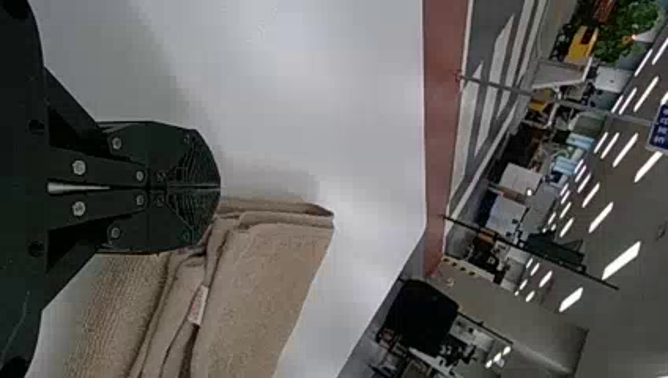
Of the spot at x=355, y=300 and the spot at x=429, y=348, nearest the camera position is the spot at x=355, y=300.
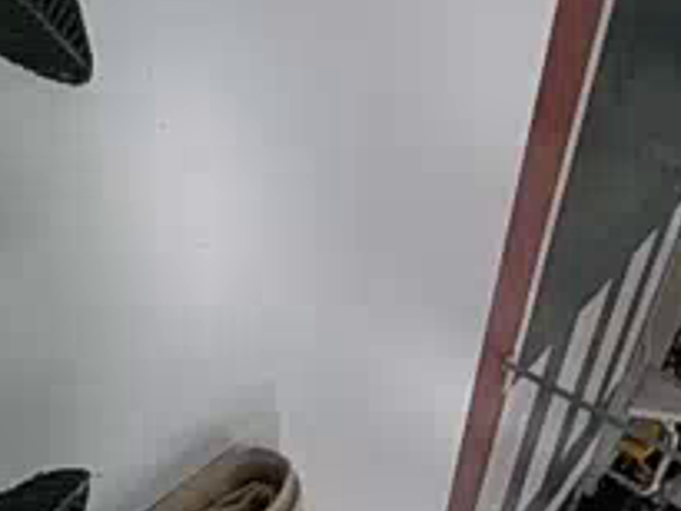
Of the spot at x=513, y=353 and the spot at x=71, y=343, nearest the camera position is the spot at x=71, y=343.
